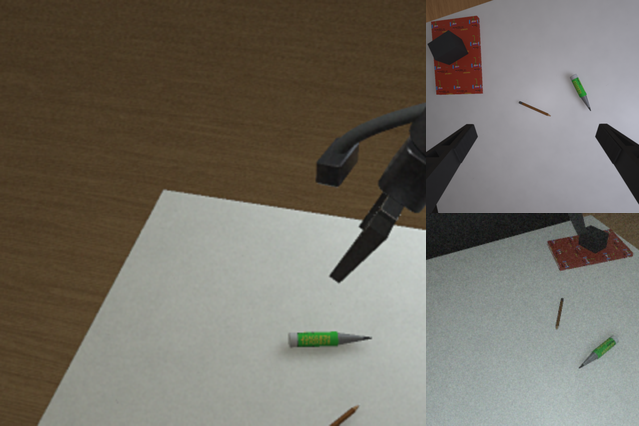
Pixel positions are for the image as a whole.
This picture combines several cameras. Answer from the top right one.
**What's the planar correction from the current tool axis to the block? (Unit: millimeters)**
left by 230 mm and up by 46 mm

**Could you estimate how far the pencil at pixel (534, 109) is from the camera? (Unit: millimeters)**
332 mm

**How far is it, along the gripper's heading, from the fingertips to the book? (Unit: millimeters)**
292 mm

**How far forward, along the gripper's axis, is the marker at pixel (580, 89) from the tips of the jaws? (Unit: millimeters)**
221 mm

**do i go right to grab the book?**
no

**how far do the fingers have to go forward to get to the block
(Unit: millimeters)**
267 mm

